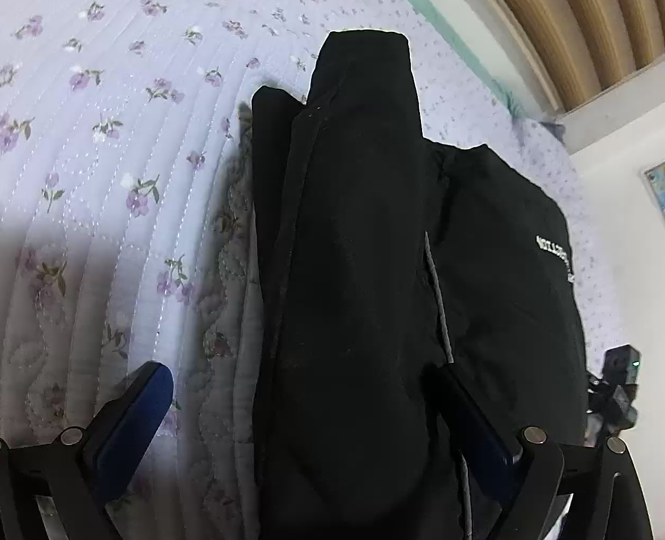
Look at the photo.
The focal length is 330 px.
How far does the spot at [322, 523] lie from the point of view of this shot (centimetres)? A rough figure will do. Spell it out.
seven centimetres
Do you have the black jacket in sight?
yes
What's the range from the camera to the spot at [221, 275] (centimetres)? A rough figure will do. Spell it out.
eleven centimetres
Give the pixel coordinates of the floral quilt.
[48, 121]
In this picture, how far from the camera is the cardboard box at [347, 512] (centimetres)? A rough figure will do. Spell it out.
cardboard box not visible
